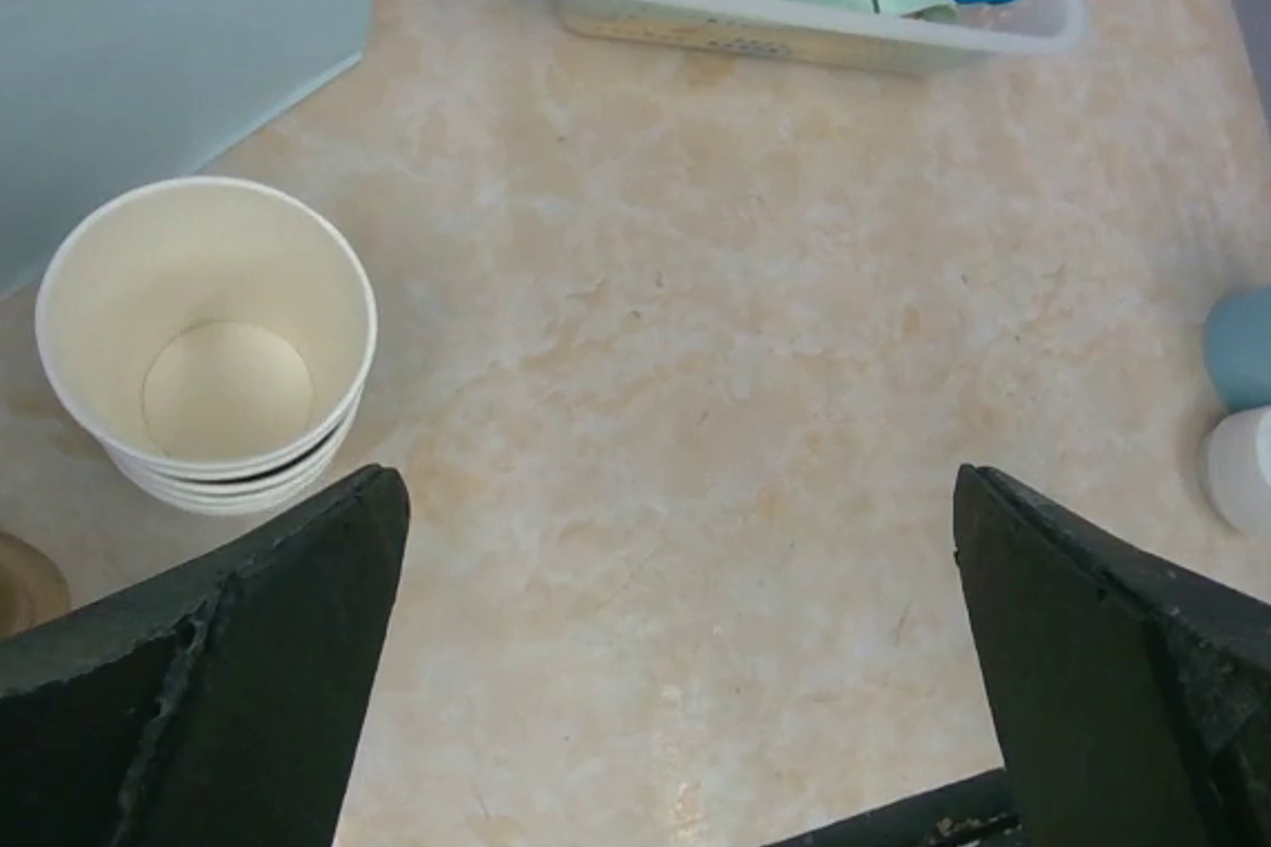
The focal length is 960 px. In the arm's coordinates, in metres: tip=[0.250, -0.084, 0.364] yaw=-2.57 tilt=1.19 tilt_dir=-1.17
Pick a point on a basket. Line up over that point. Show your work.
Basket: at (616, 3)
Where the gripper would land: (393, 590)
Error right in the image: about 0.081 m
Error up in the image: about 0.301 m
Image right, in the arm's axes = (cos(yaw), sin(yaw)) = (cos(-2.57), sin(-2.57)) = (-0.841, -0.541)
Image up, in the arm's axes = (-sin(yaw), cos(yaw)) = (0.541, -0.841)
Move = error right * image right + error up * image up = 0.081 * (-0.841, -0.541) + 0.301 * (0.541, -0.841) = (0.095, -0.297) m
Goal = tip + move = (0.250, -0.084) + (0.095, -0.297) = (0.345, -0.381) m
Distance to move = sqrt(0.095^2 + (-0.297)^2) = 0.312 m
Already lined up (within 0.02 m)? 0.312 >= 0.02, so no
